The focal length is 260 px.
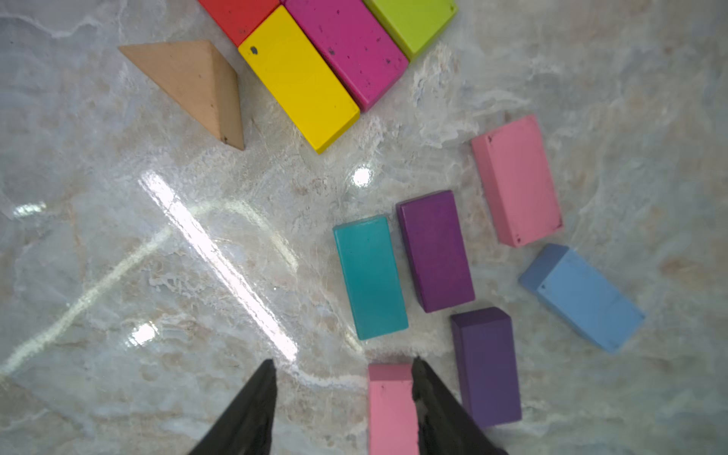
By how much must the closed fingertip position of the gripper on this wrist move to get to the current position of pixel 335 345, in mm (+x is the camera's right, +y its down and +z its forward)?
(-8, 19, 66)

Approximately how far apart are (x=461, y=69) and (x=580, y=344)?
17.9 centimetres

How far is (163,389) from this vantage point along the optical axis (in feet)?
0.52

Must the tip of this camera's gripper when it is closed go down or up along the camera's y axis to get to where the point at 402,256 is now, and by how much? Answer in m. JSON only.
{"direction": "up", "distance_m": 0.034}

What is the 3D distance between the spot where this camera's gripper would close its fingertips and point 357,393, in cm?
8.6

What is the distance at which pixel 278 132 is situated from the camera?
0.15 metres

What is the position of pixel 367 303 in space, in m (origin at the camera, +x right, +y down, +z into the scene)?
(0.011, 0.040, 0.144)

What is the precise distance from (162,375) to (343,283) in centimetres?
12.4

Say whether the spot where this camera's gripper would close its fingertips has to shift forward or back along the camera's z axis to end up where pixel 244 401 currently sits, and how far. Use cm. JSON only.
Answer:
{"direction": "back", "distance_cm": 2.3}

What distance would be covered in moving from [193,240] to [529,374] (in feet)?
0.74

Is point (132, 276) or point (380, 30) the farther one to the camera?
point (132, 276)

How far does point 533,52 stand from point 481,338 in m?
0.16

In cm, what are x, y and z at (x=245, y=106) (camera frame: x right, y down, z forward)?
(-5.8, -6.4, 14.4)

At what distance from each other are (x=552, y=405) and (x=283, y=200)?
8.54 inches

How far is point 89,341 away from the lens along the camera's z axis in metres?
0.15

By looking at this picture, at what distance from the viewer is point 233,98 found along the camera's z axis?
0.14 meters

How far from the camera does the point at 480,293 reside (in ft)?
0.52

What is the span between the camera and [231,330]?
0.16 m

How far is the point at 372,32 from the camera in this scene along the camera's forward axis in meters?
0.13

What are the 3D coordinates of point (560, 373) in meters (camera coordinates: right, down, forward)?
(0.141, 0.090, 0.168)

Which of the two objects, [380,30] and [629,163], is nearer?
[380,30]

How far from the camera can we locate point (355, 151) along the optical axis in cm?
14.8

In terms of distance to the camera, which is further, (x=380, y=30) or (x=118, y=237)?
(x=118, y=237)

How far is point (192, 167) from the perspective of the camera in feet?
0.48

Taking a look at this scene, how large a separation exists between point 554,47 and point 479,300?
145 mm
